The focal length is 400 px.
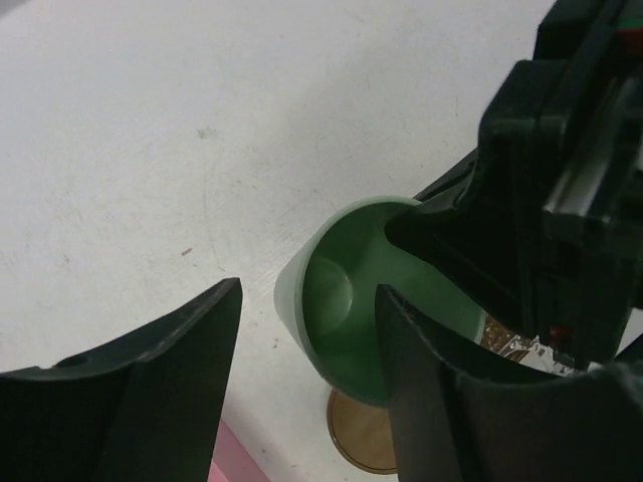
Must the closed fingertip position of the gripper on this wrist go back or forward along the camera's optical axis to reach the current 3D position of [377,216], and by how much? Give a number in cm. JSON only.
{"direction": "forward", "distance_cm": 3.3}

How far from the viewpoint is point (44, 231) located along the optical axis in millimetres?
409

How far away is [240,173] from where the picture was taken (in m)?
0.418

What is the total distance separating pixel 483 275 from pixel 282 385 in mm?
285

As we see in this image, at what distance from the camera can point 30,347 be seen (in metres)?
0.391

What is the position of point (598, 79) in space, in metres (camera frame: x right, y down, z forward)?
(0.058, -0.034, 0.080)

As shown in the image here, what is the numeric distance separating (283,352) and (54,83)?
0.389 meters

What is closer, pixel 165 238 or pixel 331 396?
pixel 331 396

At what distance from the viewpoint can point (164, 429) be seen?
81 mm

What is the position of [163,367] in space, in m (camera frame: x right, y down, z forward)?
(-0.032, 0.025, 0.080)

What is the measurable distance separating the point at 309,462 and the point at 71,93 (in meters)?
0.463

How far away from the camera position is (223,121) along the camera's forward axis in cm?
42.7

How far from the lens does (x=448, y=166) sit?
417 millimetres

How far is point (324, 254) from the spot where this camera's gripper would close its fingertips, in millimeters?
103

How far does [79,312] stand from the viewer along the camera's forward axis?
0.396 meters

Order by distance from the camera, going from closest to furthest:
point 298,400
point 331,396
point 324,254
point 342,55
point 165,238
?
point 324,254
point 331,396
point 298,400
point 165,238
point 342,55

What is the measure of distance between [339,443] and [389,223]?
0.831ft

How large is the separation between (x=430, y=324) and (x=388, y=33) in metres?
0.432

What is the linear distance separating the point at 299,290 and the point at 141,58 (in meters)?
0.412

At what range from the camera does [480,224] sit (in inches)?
5.28

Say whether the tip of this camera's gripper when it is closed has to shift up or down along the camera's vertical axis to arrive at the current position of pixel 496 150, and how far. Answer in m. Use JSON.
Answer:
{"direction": "up", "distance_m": 0.038}

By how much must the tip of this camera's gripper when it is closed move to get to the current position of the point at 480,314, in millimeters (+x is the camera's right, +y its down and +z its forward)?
(74, 12, 18)

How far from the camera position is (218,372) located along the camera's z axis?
0.121 meters

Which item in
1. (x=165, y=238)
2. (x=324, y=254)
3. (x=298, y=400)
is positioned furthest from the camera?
(x=165, y=238)

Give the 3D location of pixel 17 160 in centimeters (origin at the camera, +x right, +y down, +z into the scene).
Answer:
(-32.6, -9.2, 42.1)

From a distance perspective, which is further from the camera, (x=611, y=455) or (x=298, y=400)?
(x=298, y=400)

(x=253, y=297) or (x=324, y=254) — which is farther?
(x=253, y=297)
